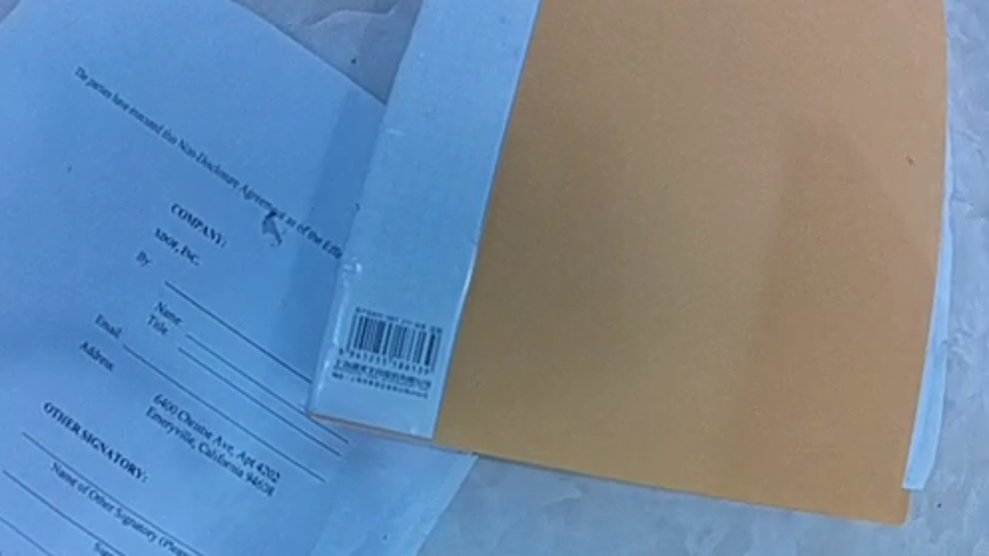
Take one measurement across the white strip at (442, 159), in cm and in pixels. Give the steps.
True size ≈ 3.5 cm
Edges: (376, 143), (493, 172)
Size in pixels = sqrt((493 - 376)^2 + (172 - 143)^2) = 121 px
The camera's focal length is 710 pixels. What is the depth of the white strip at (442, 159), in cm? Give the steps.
Distance from the camera = focal length * true size / size in pixels = 710 * 3.5 / 121 = 20.5 cm
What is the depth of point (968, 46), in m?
0.322
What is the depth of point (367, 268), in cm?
18.5
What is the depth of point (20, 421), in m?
0.164
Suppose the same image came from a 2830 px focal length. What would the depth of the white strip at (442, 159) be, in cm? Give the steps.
Distance from the camera = focal length * true size / size in pixels = 2830 * 3.5 / 121 = 81.9 cm
